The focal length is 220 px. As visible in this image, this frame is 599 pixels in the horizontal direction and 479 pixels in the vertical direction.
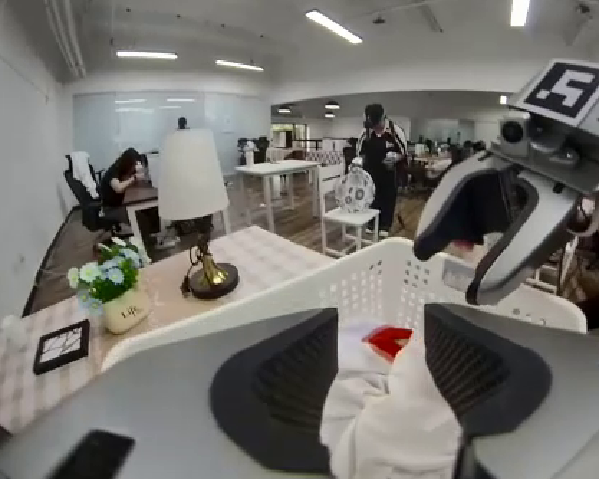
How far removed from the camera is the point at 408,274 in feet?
0.924

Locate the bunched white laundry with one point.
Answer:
(381, 429)

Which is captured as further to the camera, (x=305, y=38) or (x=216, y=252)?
(x=305, y=38)

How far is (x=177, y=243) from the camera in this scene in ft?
8.540

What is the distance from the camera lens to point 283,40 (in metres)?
4.146

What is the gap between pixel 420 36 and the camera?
2.534 metres

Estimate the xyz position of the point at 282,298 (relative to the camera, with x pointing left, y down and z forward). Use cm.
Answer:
(2.0, 6.3, 24.2)

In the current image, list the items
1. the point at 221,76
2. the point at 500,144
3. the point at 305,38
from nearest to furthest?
the point at 500,144
the point at 305,38
the point at 221,76

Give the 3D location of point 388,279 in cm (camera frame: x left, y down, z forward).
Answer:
(-13.3, 6.6, 31.5)

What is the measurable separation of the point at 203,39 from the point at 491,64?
621.3cm

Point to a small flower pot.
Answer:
[111, 297]

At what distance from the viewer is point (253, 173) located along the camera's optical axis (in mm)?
2299

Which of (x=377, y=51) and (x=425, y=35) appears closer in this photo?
(x=425, y=35)

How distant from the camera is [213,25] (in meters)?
3.414

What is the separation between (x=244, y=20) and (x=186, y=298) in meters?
5.373

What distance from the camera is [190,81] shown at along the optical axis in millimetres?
4428

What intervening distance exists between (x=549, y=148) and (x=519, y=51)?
4742mm

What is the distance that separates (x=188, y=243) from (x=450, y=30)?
17.624ft

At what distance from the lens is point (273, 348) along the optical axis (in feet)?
0.266
